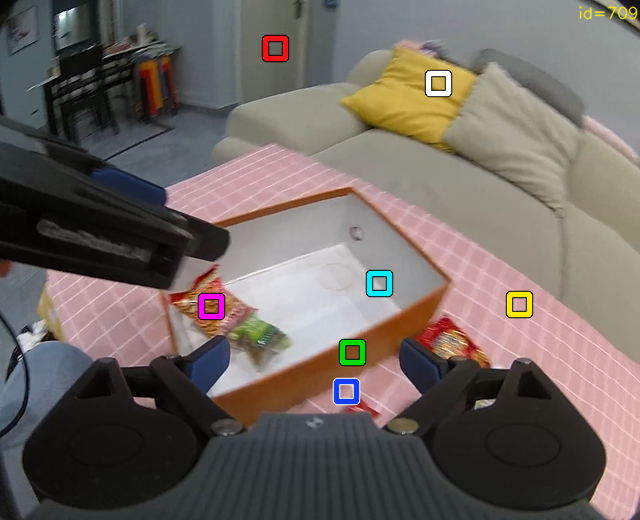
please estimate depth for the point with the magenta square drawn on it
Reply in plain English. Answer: Maybe 13.6 in.
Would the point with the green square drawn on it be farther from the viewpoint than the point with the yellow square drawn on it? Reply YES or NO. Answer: NO
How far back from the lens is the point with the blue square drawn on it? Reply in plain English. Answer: 13.2 in, roughly.
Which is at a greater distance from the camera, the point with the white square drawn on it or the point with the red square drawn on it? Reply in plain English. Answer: That's the point with the red square drawn on it.
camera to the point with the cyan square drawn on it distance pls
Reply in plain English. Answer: It's about 17.5 in away.
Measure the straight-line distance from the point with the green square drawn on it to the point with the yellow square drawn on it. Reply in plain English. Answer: Approximately 14.1 in.
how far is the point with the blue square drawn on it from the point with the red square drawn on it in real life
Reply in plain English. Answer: About 109.1 in, straight-line.
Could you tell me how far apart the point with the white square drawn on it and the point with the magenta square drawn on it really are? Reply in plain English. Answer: About 39.7 in apart.
